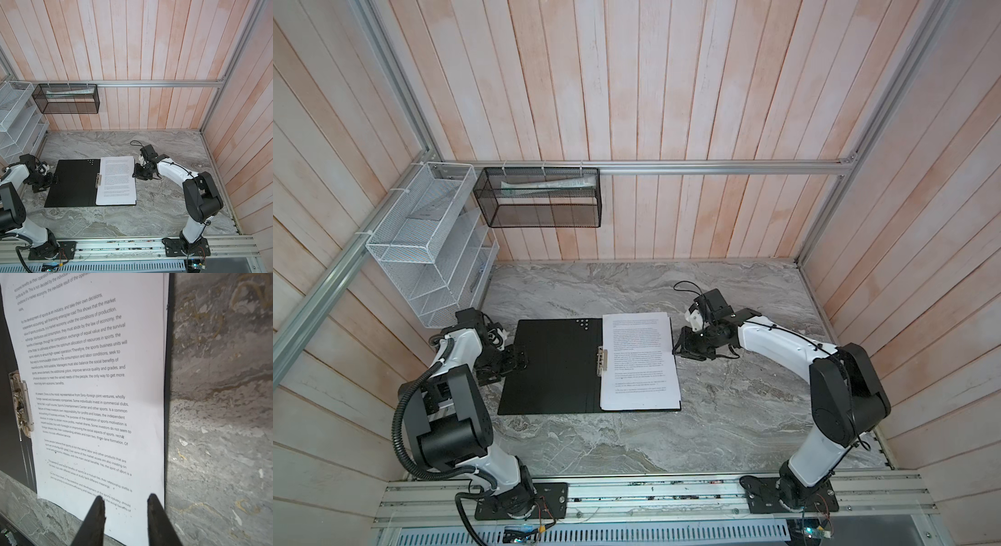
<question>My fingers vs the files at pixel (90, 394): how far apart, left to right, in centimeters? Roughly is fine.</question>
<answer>3 cm left</answer>
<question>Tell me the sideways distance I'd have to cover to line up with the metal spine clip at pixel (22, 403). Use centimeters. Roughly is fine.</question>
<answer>15 cm left</answer>
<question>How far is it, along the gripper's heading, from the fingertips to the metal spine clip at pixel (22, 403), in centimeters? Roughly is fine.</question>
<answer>17 cm</answer>
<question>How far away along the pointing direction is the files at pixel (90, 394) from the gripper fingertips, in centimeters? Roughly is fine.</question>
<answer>10 cm</answer>
